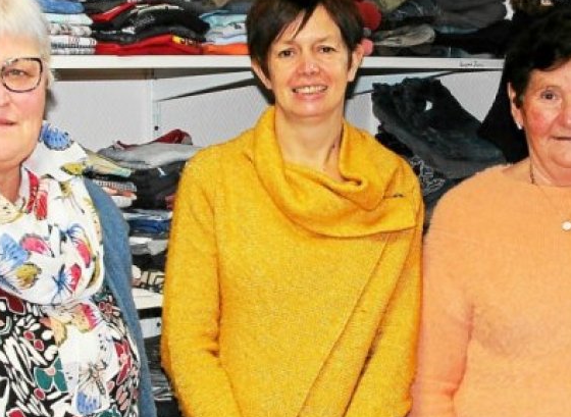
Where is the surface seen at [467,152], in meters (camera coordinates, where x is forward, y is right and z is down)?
(2.79, 0.51, -0.16)

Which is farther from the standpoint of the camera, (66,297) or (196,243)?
(196,243)

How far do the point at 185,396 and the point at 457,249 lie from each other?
57cm

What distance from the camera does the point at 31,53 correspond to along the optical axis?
154 centimetres

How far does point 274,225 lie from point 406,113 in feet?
3.64

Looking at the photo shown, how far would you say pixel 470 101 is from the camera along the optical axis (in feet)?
10.6

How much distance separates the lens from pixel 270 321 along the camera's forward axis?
1.84 m

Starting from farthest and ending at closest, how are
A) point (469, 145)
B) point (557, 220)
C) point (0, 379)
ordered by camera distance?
point (469, 145) → point (557, 220) → point (0, 379)

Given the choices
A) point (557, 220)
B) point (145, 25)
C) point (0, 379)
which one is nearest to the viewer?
point (0, 379)

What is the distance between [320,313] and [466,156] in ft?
3.57

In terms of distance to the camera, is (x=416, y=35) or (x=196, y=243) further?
(x=416, y=35)

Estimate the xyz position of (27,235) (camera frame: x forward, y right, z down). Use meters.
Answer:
(1.53, -0.40, 0.04)

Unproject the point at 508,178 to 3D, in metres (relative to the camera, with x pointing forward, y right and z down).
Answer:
(1.90, 0.42, -0.06)

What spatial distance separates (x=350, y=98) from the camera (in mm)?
3314

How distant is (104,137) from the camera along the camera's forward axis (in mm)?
2864

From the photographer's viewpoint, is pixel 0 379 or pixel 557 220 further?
pixel 557 220

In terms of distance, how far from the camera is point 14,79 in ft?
5.01

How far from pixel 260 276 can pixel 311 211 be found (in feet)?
0.51

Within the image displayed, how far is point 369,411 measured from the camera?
6.05 feet

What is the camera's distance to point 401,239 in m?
1.93

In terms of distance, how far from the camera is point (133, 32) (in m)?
2.28

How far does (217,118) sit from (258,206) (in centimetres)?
129
